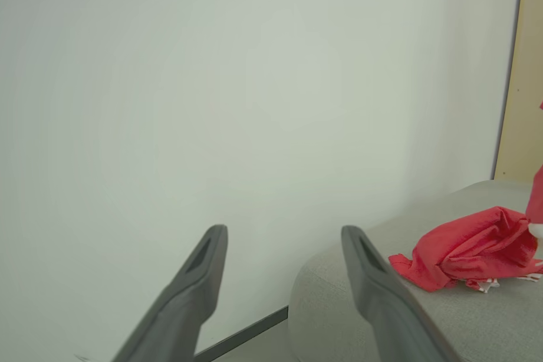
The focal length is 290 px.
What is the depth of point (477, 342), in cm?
39.4
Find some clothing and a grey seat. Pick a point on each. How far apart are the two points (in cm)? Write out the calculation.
Clothing: pixel (470, 248), depth ≈ 45.3 cm
Grey seat: pixel (502, 331), depth ≈ 39.7 cm
Difference across the image ≈ 10.7 cm
Depth difference = 45.3 - 39.7 = 5.6 cm
Distance = √(difference across the image² + depth difference²) = √(10.7² + 5.6²) = 12.1 cm
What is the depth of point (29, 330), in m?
0.558
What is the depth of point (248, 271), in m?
0.857
